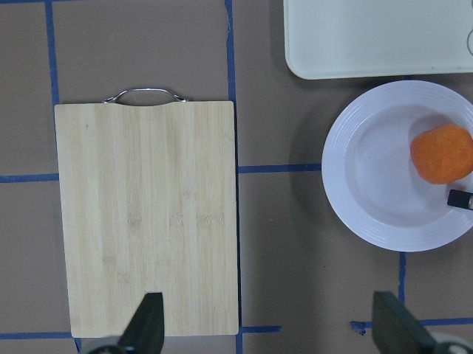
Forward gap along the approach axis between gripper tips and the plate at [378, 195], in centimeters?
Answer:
about 31.6 cm
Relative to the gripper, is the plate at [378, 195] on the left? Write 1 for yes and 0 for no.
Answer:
0
